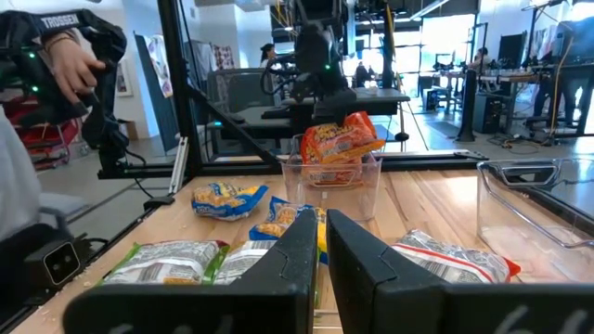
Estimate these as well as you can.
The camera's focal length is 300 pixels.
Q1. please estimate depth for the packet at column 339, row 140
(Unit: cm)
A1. I'd say 49.9 centimeters.

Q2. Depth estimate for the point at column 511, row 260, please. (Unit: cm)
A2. Roughly 39.6 centimeters from the viewpoint.

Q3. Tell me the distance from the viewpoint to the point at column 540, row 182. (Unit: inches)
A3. The depth is 23.4 inches.

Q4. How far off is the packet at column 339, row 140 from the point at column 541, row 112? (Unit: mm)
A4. 4585 millimeters

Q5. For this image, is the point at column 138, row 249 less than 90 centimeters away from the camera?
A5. yes

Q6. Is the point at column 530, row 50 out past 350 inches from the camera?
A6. no

